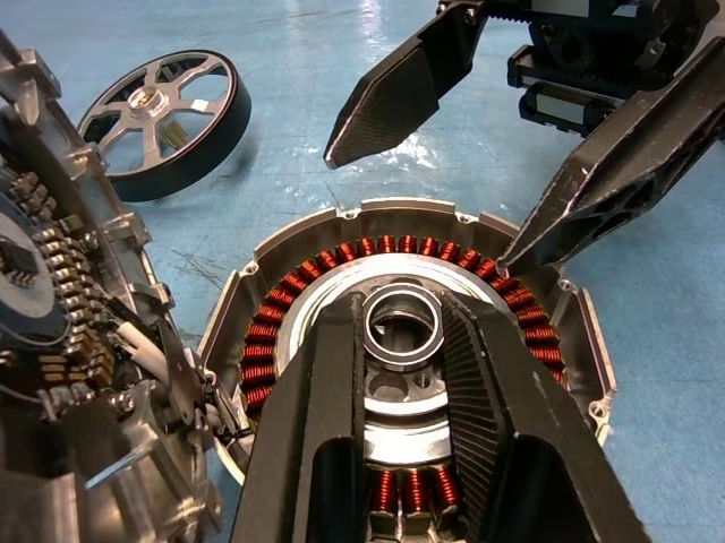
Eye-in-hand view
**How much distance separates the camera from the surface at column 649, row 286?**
0.149 m

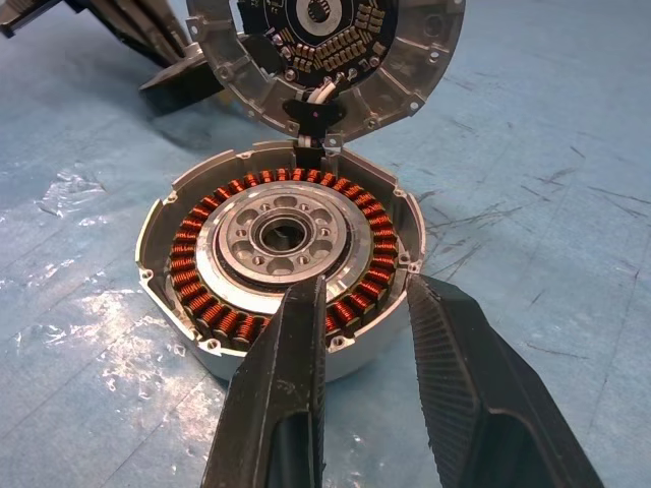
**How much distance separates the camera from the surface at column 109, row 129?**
0.240 m

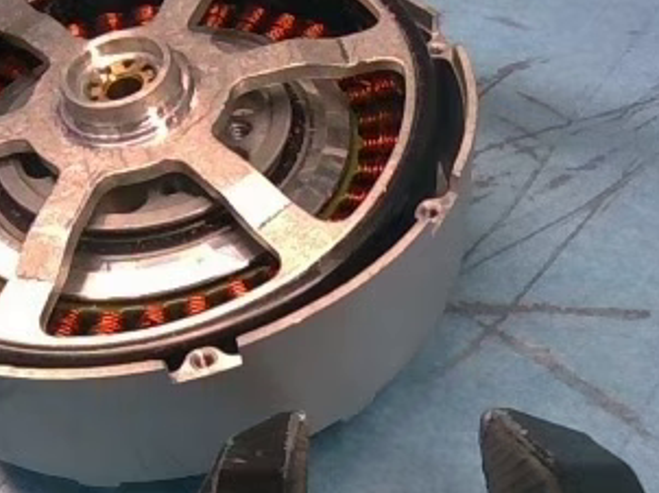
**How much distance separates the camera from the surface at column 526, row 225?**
0.153 m

